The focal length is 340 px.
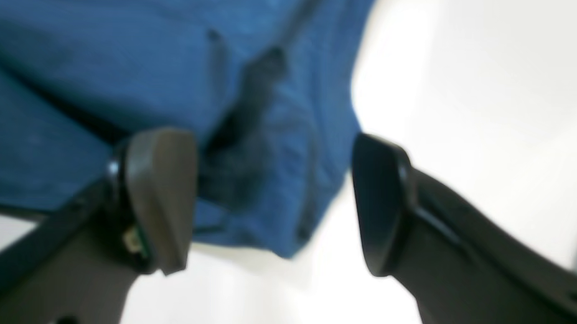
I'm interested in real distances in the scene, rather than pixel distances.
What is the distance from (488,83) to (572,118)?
0.237ft

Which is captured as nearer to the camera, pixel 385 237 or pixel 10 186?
pixel 385 237

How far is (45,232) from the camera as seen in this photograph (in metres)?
0.067

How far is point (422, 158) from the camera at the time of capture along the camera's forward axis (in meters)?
0.217

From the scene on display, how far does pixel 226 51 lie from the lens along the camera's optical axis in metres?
0.185

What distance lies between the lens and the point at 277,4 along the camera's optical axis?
198mm

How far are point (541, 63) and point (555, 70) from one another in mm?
12

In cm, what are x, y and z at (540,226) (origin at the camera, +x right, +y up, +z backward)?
(16.8, -4.3, -23.3)

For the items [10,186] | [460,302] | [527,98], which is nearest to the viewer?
[460,302]

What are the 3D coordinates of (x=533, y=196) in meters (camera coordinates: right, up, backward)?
(0.163, -0.023, -0.234)

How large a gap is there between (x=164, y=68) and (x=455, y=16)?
0.618 ft

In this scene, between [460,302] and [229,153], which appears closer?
[460,302]

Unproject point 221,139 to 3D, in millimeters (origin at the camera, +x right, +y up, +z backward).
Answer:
(-35, 12, -180)

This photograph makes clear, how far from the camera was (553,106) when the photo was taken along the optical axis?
0.805 feet

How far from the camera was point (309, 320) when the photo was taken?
192mm

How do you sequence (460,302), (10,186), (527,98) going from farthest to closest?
(527,98)
(10,186)
(460,302)

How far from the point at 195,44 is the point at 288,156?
0.077m

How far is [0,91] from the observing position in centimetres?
15.7

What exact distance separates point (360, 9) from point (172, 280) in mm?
191

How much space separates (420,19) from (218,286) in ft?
0.672

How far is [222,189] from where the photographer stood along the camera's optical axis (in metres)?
0.175

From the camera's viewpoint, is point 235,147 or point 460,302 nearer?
point 460,302

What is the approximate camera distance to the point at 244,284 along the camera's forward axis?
186mm
